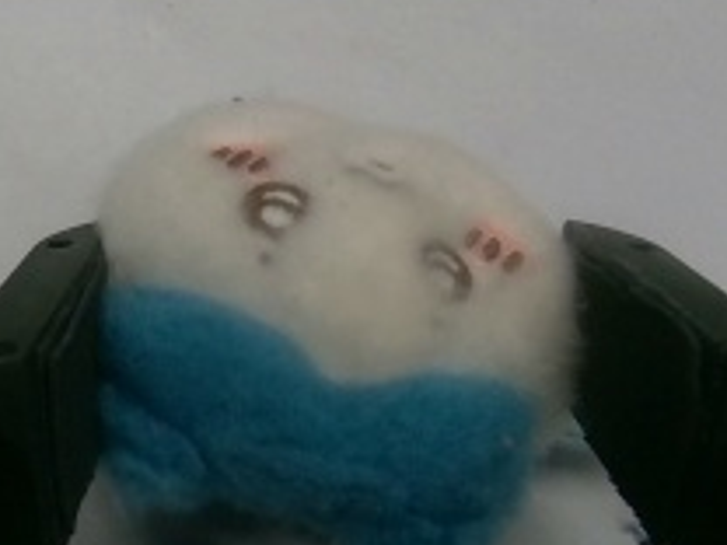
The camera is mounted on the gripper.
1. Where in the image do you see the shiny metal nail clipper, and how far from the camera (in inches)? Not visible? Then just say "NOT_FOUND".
NOT_FOUND
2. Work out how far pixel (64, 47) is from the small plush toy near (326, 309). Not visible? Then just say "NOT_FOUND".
3.9 in.
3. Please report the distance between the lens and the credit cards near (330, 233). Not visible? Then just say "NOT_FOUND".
NOT_FOUND
